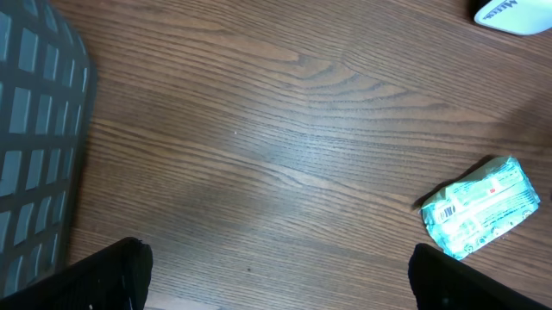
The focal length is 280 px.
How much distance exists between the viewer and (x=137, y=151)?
0.931 feet

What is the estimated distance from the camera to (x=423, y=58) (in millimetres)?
322

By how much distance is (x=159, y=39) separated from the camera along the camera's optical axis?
0.927 ft

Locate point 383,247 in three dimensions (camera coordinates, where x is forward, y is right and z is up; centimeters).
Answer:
(32.1, 12.2, -10.5)

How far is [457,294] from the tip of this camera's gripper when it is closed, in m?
0.053

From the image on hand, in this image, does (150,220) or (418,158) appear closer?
(150,220)

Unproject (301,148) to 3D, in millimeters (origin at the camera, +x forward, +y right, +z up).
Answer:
(305, 26, 8)

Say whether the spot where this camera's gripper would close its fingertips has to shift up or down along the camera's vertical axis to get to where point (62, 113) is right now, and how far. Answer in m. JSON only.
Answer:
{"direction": "up", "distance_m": 0.066}

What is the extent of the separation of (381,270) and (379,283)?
0.050ft

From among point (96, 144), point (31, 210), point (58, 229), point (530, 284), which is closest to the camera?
point (31, 210)

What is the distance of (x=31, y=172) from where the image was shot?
180 millimetres

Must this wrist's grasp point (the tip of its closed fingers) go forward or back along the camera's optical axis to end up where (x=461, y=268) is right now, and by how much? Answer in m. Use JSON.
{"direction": "back", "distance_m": 0.022}

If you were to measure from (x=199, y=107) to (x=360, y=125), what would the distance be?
0.175 metres

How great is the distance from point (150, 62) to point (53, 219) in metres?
0.166

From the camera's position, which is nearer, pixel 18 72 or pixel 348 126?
pixel 18 72

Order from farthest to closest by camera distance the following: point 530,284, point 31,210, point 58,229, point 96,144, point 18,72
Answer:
point 530,284, point 96,144, point 58,229, point 31,210, point 18,72

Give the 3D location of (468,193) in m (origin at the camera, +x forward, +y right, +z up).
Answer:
(0.319, 0.219, -0.042)

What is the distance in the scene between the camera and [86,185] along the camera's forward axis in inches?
10.99

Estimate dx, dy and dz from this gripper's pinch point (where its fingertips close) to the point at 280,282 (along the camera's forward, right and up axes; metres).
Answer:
(0.212, 0.005, -0.105)

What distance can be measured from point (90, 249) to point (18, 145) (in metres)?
0.160

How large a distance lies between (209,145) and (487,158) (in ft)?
1.081

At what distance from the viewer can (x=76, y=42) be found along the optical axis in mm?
218

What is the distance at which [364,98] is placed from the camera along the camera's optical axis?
31.3cm

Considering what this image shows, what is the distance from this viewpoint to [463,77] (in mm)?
329

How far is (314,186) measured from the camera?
30.8cm

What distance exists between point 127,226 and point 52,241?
64 mm

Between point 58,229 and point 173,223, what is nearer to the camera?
point 58,229
